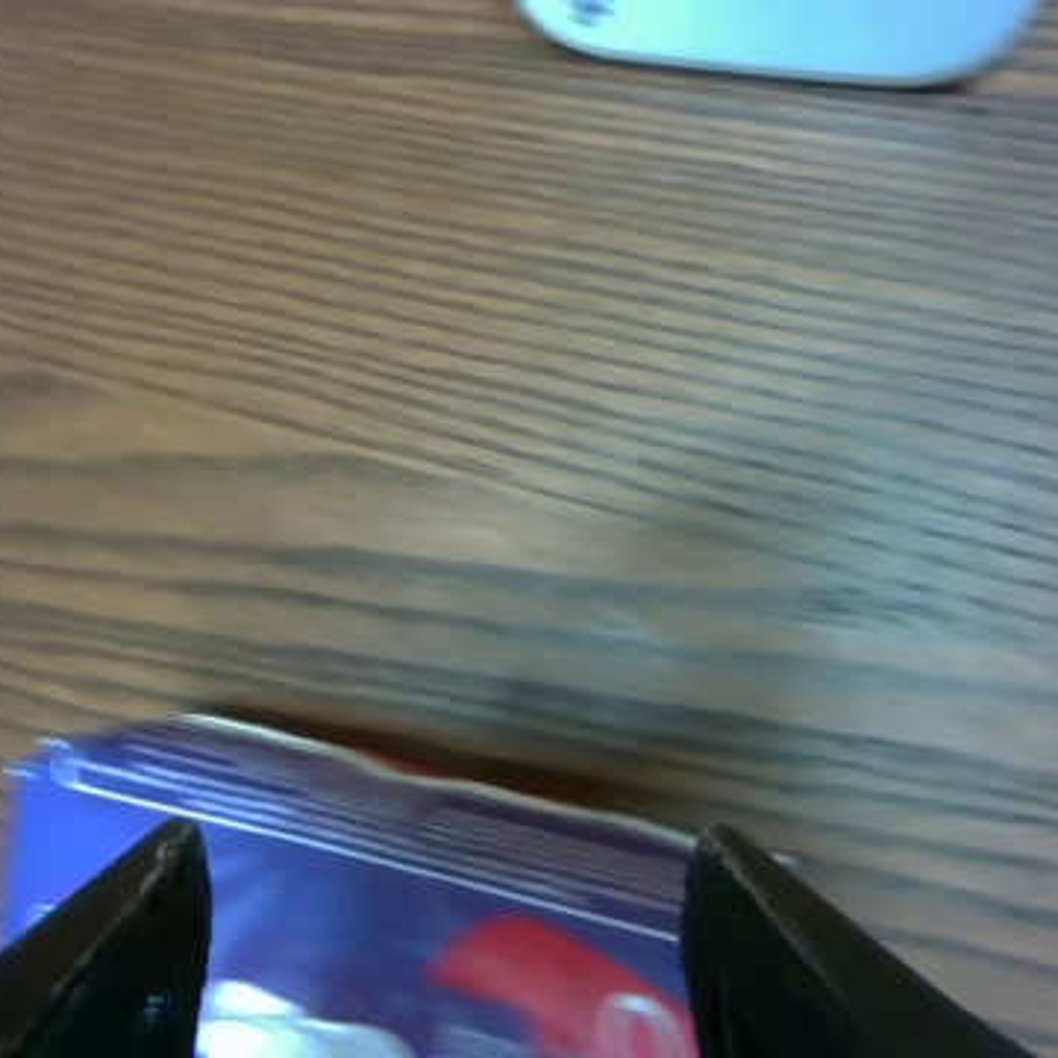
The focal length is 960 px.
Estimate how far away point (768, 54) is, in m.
0.178
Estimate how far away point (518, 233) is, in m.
0.194
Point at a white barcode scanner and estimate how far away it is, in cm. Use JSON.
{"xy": [850, 42], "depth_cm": 17.1}
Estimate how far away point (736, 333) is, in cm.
18.0
